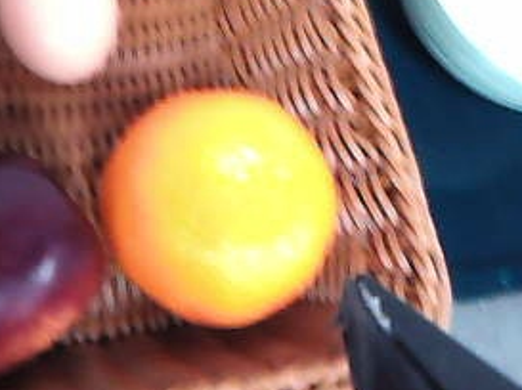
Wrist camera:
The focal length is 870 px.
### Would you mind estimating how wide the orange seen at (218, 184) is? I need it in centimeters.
7.6 centimeters

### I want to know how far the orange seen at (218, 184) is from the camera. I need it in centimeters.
26.5 centimeters

